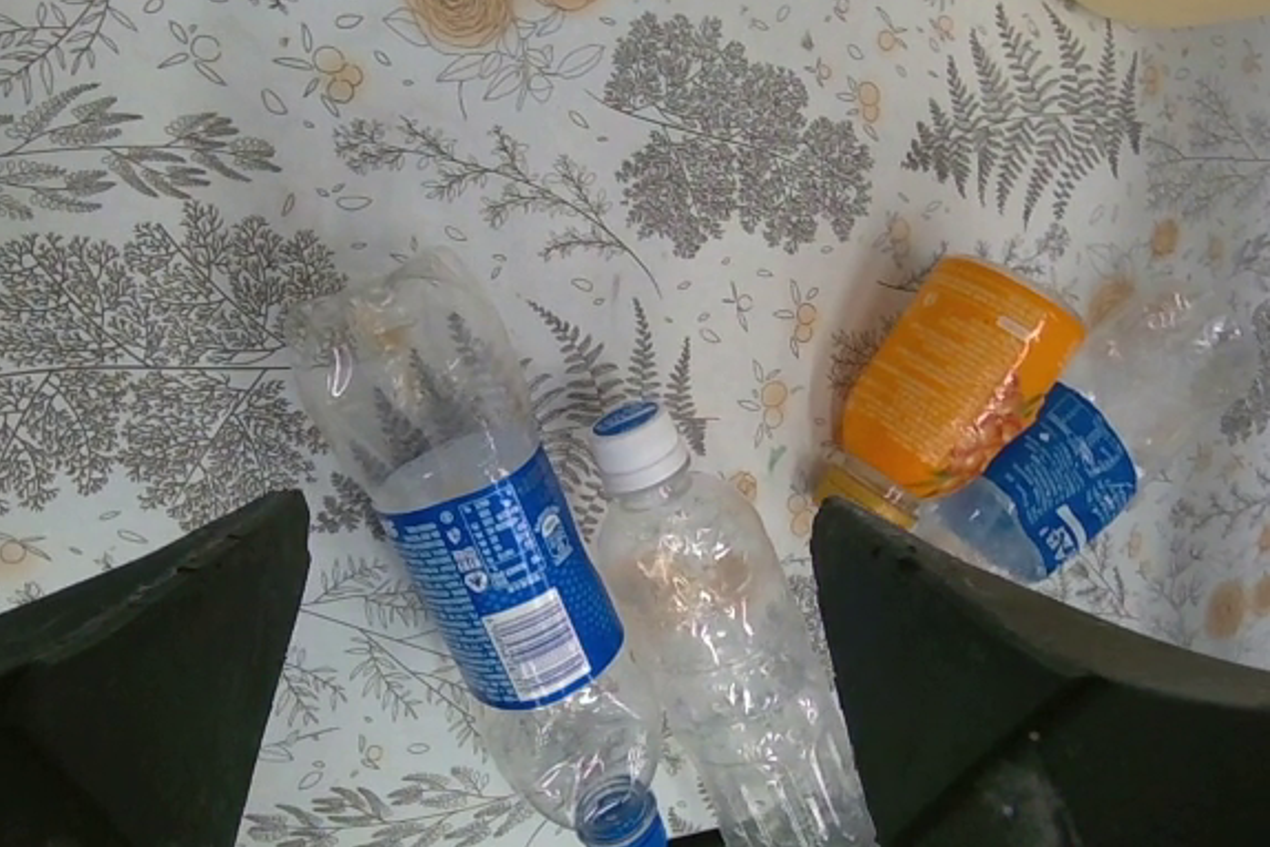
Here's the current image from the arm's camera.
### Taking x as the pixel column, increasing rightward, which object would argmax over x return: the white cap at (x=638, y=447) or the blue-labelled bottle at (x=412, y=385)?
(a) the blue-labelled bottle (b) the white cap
b

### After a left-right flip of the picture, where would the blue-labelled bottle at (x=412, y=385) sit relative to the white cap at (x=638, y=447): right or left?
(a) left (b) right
b

